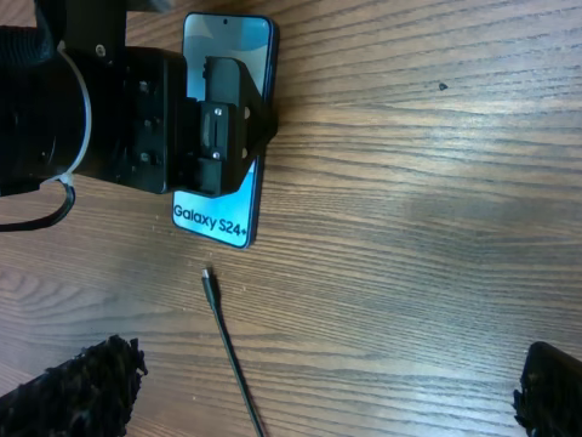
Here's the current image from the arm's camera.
The separation between the fingertips and the phone @ (239, 37) measures 23.3 cm.
